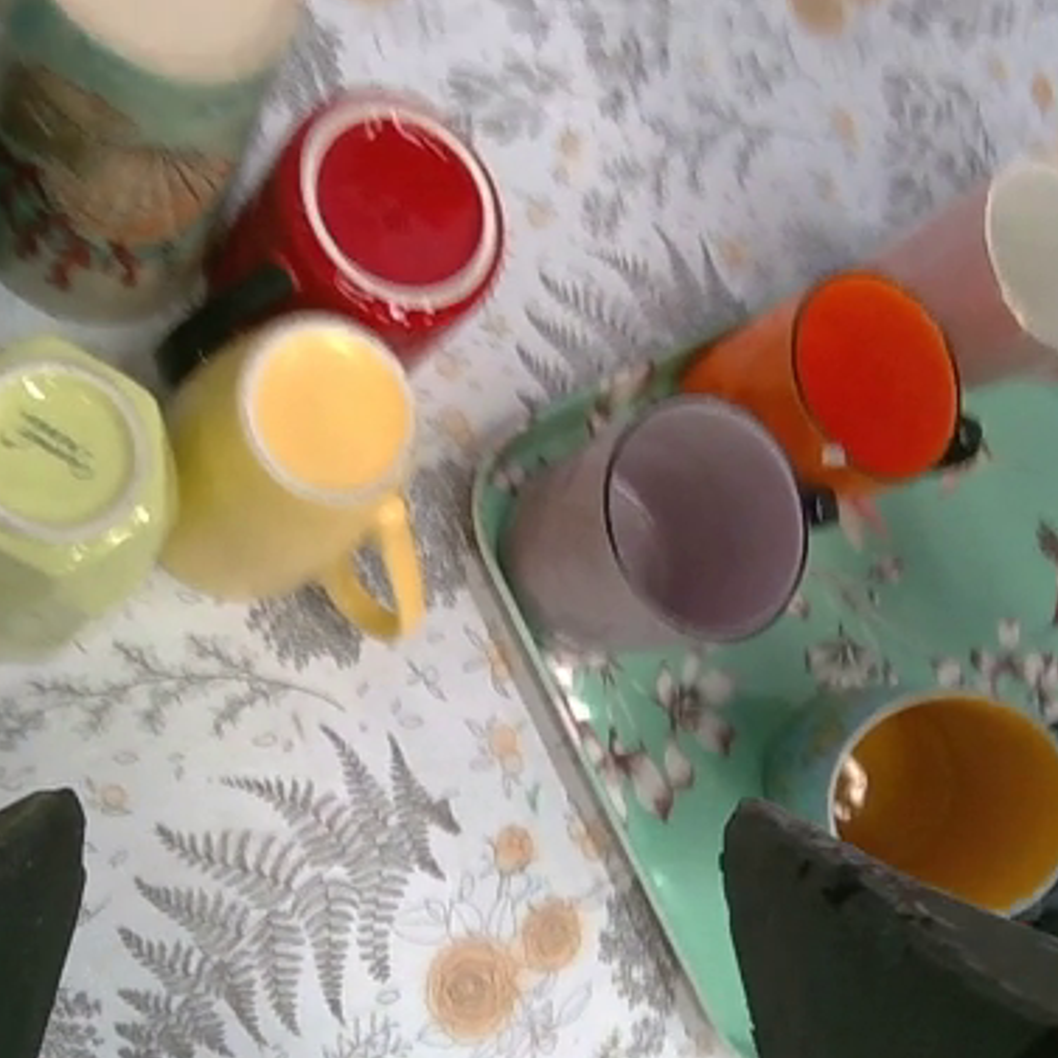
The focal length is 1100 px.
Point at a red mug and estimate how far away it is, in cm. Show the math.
Pixel: (377, 220)
Opposite edges: (245, 208), (435, 338)
Size in the image = √((435 − 245)² + (338 − 208)²) = 230 px
Real size ≈ 7.4 cm
Depth = focal length × real size / size in the image = 1100 × 7.4 / 230 = 35.4 cm
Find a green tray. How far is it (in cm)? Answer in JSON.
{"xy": [944, 599], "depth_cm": 55.3}
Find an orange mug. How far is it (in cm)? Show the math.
Pixel: (843, 369)
Opposite edges: (780, 307), (883, 484)
Size in the image = √((883 − 780)² + (484 − 307)²) = 205 px
Real size ≈ 8.0 cm
Depth = focal length × real size / size in the image = 1100 × 8.0 / 205 = 42.9 cm
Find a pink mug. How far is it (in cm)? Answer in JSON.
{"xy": [1017, 270], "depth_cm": 44.2}
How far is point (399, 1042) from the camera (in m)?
0.42
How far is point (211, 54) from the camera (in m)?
0.28
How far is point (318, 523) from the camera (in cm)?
32.6
